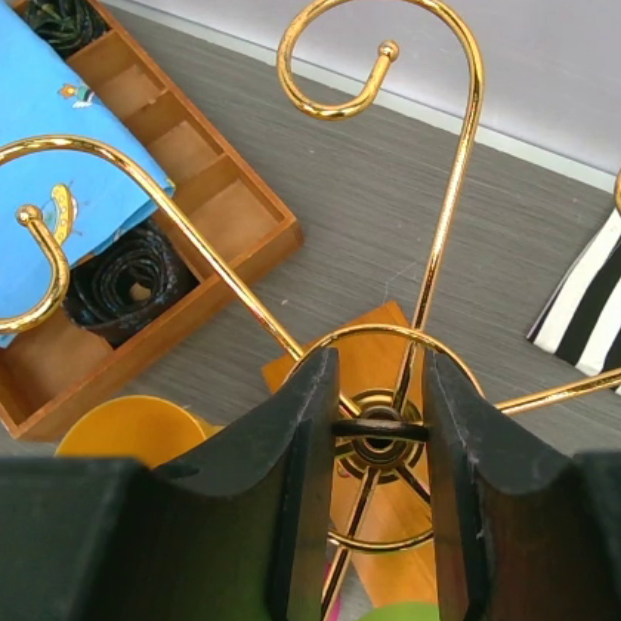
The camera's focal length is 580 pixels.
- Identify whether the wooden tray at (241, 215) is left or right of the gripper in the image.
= left
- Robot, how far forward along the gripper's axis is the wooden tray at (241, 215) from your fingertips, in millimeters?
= 297
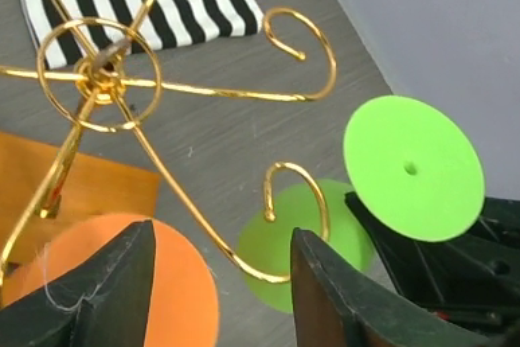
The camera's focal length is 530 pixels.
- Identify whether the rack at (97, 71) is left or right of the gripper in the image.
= left
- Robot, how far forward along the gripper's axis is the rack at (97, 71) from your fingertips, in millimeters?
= 105
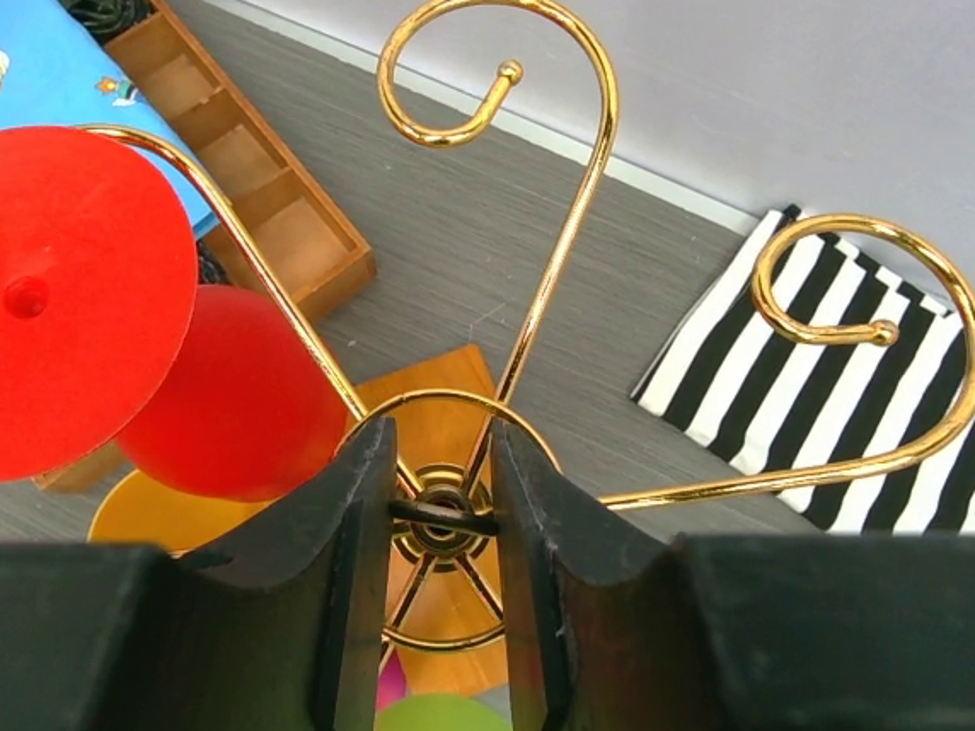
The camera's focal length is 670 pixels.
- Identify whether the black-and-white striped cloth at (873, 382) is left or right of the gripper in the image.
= right
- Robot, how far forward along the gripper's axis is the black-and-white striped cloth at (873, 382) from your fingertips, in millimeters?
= 210
